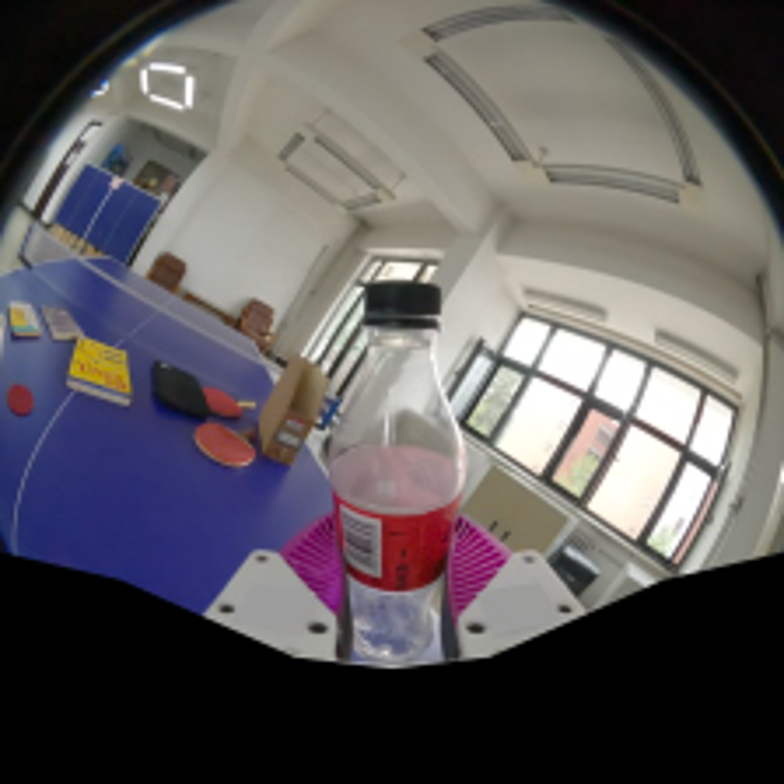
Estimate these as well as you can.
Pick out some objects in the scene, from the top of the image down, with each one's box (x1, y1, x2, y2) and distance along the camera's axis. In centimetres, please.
- brown wooden chair: [147, 252, 186, 294]; 394.3 cm
- brown wooden chair: [238, 301, 276, 354]; 541.9 cm
- cardboard box: [259, 357, 329, 466]; 76.4 cm
- red table tennis paddle: [196, 424, 256, 469]; 64.3 cm
- cardboard box: [462, 466, 570, 556]; 237.5 cm

